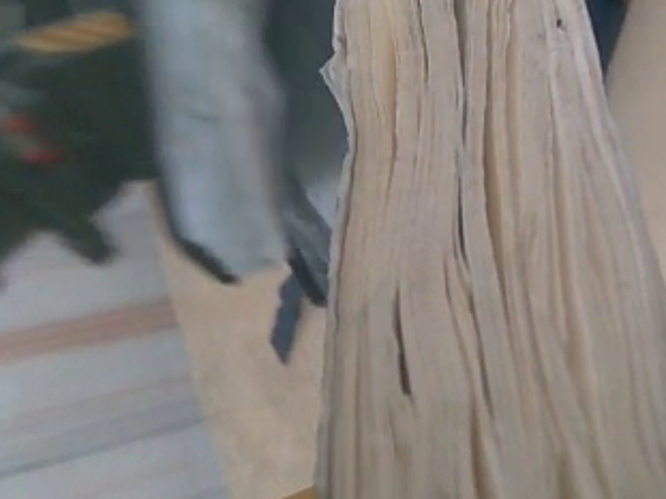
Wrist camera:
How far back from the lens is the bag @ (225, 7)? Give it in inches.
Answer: 12.1
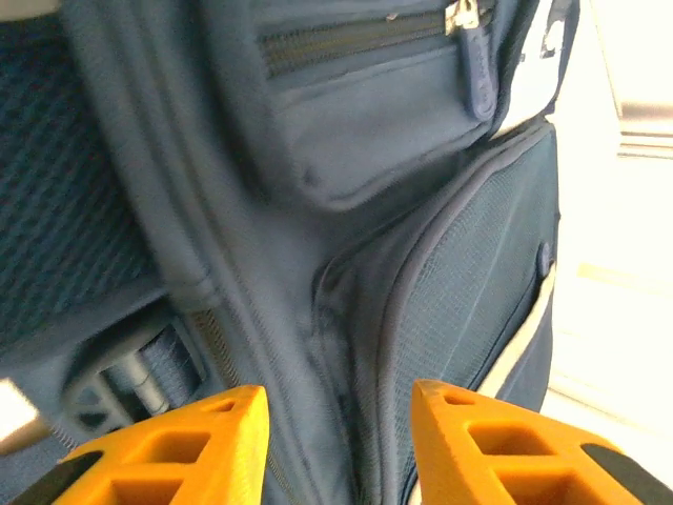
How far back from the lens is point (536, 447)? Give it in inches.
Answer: 2.6
